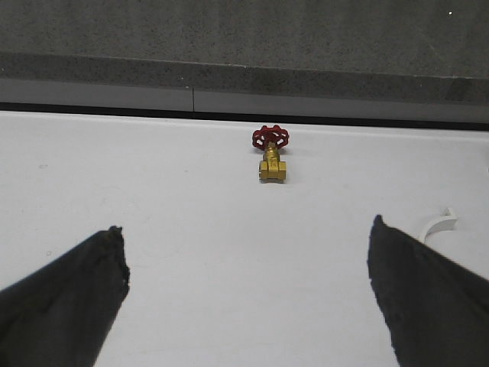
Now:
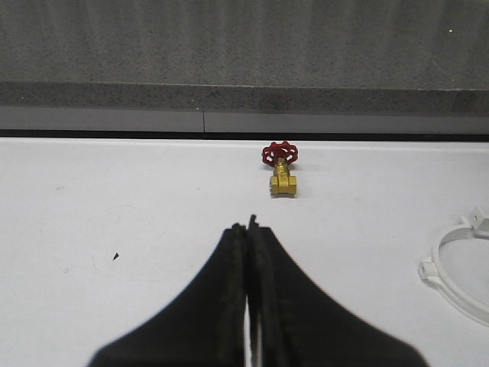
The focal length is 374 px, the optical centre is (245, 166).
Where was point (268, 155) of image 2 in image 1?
[258, 138]
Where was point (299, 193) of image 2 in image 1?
[289, 179]
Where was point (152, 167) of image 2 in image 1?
[139, 146]
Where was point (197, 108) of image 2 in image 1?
[186, 86]
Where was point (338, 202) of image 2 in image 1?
[327, 189]
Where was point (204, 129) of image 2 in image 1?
[193, 108]
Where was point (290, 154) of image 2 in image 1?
[281, 138]
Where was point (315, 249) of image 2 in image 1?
[302, 237]
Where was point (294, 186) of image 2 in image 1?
[284, 171]
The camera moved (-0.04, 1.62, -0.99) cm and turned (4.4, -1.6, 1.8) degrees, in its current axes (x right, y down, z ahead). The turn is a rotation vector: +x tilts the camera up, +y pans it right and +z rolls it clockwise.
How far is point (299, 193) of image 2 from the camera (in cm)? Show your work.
Same point in image 1: (289, 179)
Lens distortion: small
Corrected for the turn = (289, 179) rotated by (-4.4, 1.6, -1.8) degrees = (301, 206)
Shift in y = 206 - 193 = 13 px
Pixels from centre = 206 - 166 = 40 px
Depth = (focal length × move down - pixels from centre × move ahead) / shift = (374 × 1.62 - 40 × (-0.99)) / 13 = (605.88 - (-39.6)) / 13 = 645.48 / 13 = 49.7 cm
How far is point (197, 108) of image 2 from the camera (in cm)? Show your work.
Same point in image 1: (186, 86)
Lens distortion: small
Corrected for the turn = (186, 86) rotated by (-4.4, 1.6, -1.8) degrees = (195, 118)
Shift in y = 118 - 108 = 10 px
Pixels from centre = 118 - 166 = -48 px
Depth = (focal length × move down - pixels from centre × move ahead) / shift = (374 × 1.62 - (-48) × (-0.99)) / 10 = (605.88 - 47.52) / 10 = 558.36 / 10 = 55.8 cm
